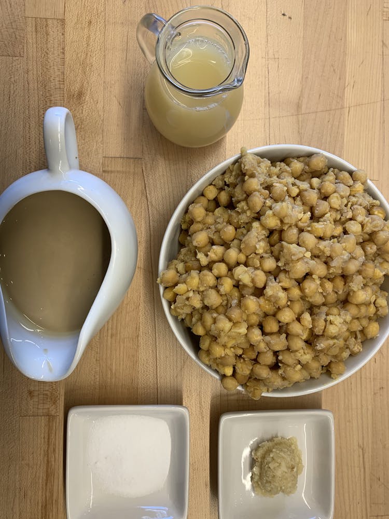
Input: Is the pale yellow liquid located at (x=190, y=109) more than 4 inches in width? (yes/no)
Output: No.
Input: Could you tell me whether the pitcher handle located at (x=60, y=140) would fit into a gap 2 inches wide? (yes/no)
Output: Yes.
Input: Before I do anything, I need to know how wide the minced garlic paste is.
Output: Roughly 1.5 inches.
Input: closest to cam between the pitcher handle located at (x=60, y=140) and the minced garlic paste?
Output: The pitcher handle.
